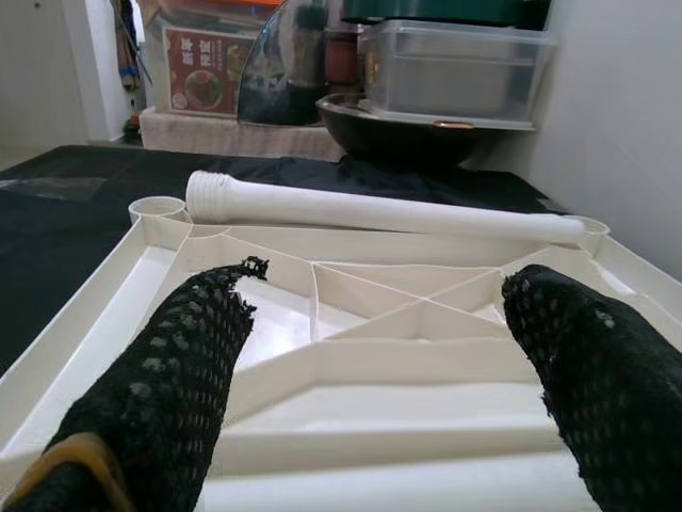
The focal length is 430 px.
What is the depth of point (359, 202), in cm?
43.7
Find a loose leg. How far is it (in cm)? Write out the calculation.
Location: (374, 211)
Opposite edges: (185, 195), (582, 242)
Size in pixels = sqrt((582 - 185)^2 + (242 - 195)^2) = 400 px
Actual size ≈ 41.3 cm
Distance from the camera = focal length * actual size / size in pixels = 430 * 41.3 / 400 = 44.4 cm
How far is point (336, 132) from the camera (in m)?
0.82
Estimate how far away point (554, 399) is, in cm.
8.3
